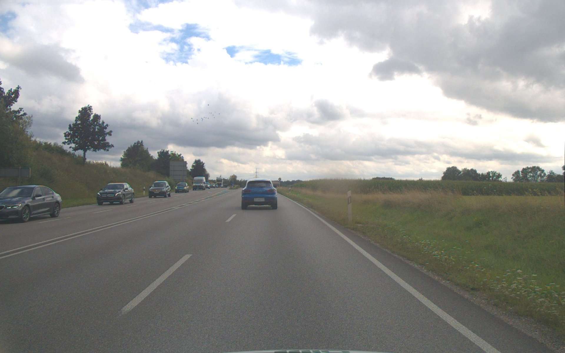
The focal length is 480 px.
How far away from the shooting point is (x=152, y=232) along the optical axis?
46.1 ft

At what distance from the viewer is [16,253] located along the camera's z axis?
10.3 metres

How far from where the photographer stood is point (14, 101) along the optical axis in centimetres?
3629

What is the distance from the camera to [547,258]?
8.55m

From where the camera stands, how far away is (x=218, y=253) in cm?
964

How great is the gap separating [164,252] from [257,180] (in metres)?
14.9

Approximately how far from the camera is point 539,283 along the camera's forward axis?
6955 millimetres

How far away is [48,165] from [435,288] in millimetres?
45818

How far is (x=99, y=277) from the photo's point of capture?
7.40 metres

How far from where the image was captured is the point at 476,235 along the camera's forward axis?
11782 millimetres

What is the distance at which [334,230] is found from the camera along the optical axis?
45.3 ft

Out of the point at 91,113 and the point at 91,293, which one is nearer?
the point at 91,293

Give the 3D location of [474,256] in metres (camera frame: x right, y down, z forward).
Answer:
(3.61, 1.53, 9.17)

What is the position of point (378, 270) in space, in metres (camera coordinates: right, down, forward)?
(1.50, 1.52, 7.81)

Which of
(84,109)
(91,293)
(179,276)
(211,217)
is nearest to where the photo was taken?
(91,293)

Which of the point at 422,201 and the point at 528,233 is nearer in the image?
the point at 528,233

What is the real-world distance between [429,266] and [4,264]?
7.77 m

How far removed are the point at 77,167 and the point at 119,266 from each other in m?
48.7

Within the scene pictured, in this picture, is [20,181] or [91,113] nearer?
[20,181]

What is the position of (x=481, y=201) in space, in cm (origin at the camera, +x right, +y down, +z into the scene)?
(550, 75, 1345)

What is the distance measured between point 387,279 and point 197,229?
8527mm

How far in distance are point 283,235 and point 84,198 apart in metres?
35.4

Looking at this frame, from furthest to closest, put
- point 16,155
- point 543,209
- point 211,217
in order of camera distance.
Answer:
point 16,155 > point 211,217 > point 543,209
